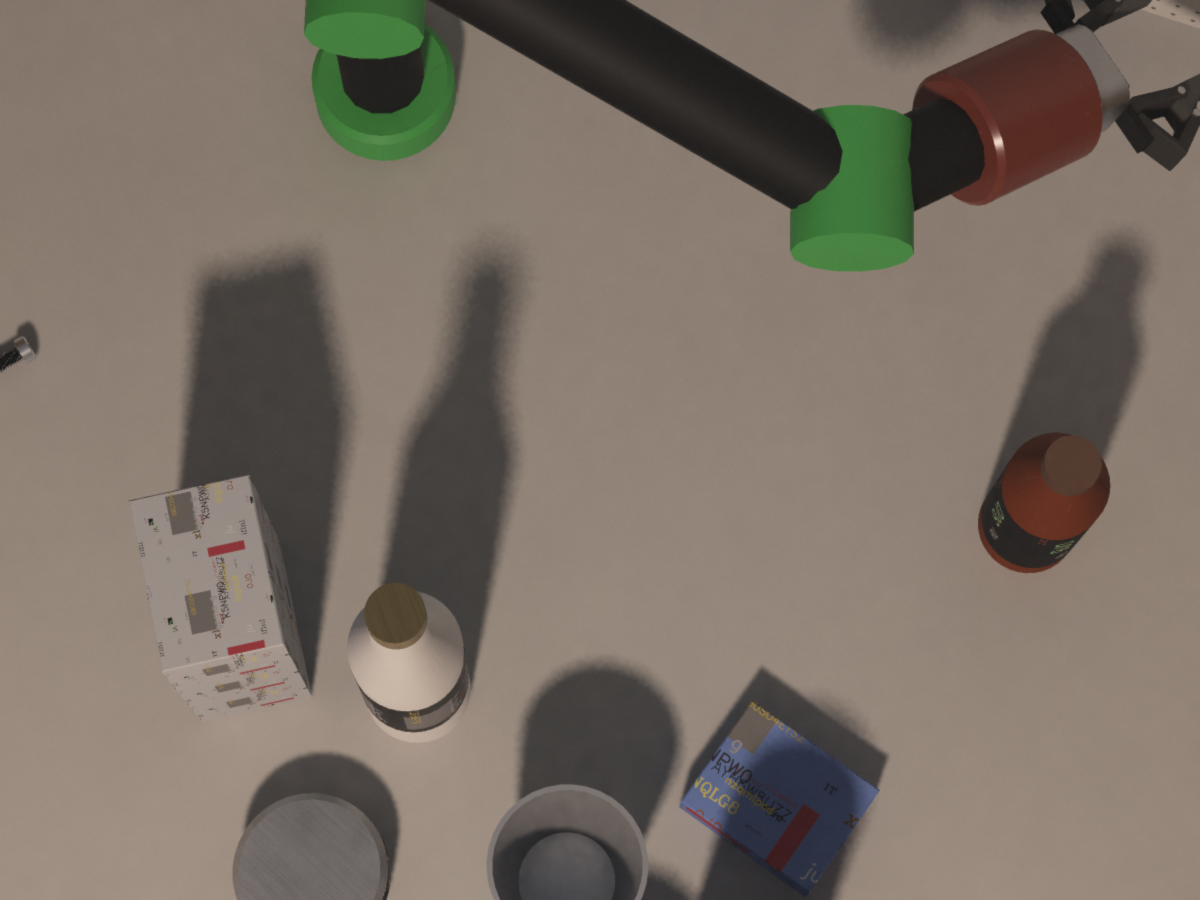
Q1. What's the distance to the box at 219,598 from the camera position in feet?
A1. Looks like 4.6 feet.

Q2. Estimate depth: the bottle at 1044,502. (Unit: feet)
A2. The bottle at 1044,502 sits about 4.9 feet away.

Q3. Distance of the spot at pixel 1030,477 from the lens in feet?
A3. It's roughly 4.9 feet from the lens.

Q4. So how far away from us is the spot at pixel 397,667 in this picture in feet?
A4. Approximately 4.6 feet.

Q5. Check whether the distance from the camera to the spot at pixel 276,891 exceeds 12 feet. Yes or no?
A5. no

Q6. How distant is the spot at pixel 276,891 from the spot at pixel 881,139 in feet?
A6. It comes to 1.7 feet.

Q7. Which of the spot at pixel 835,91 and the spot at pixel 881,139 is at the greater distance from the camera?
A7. The spot at pixel 835,91 is more distant.

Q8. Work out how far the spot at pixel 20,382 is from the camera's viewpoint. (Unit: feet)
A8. About 5.3 feet from the camera.

